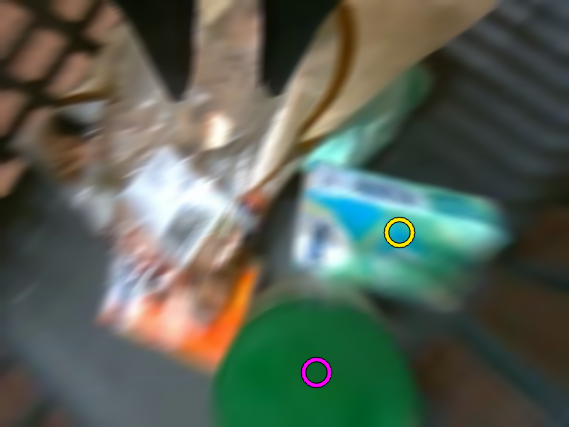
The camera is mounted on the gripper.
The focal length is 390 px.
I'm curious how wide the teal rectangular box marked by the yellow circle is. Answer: 5.1 centimetres.
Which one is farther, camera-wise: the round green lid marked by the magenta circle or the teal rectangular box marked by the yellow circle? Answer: The teal rectangular box.
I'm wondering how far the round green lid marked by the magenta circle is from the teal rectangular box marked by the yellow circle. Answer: 6.9 centimetres.
